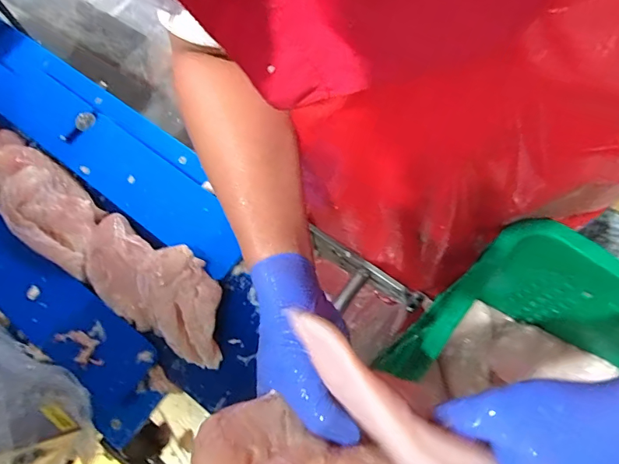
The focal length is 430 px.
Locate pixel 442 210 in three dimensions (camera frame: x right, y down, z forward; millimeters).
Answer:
(114, -17, 380)

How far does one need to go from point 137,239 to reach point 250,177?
0.281m

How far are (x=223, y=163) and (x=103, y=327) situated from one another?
0.300m

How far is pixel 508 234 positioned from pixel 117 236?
0.456 metres

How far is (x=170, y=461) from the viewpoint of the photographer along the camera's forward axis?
1.878ft

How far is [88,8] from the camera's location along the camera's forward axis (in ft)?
5.673

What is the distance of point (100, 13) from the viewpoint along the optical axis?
1719mm

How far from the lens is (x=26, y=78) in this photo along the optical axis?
2.240ft

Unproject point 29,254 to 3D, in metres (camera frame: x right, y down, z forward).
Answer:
(-0.367, 0.031, 0.553)

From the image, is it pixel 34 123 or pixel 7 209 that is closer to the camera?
pixel 7 209

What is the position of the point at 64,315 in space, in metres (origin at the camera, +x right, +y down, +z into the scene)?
(-0.304, 0.105, 0.517)

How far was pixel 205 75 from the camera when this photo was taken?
358 millimetres

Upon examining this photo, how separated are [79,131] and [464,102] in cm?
56.9

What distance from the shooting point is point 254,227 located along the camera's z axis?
12.85 inches

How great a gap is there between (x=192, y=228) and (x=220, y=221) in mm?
37

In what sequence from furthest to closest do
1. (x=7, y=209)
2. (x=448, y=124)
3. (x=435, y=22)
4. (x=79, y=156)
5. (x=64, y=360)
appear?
(x=79, y=156)
(x=7, y=209)
(x=64, y=360)
(x=448, y=124)
(x=435, y=22)

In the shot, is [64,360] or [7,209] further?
[7,209]

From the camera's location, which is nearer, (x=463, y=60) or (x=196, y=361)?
(x=463, y=60)

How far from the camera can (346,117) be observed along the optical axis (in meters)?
0.322

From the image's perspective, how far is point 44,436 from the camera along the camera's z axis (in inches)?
16.02

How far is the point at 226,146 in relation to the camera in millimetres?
350

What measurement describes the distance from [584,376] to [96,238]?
1.996 ft

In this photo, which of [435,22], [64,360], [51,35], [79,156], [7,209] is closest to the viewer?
[435,22]
